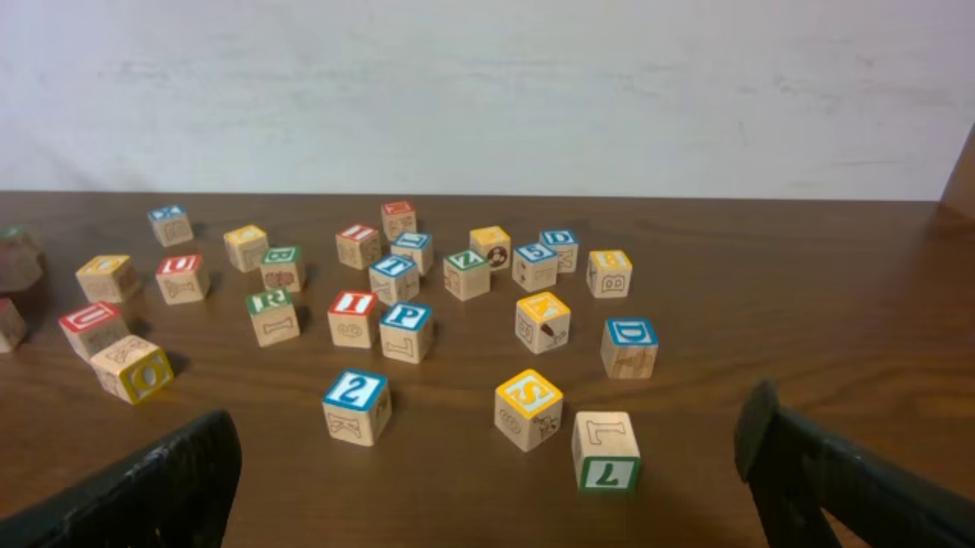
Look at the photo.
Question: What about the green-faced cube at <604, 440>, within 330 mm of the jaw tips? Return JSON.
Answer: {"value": true}

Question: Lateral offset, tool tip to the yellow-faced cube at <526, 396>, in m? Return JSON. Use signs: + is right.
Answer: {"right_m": 0.024}

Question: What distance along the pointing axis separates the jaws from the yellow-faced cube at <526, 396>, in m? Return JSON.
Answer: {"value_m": 0.155}

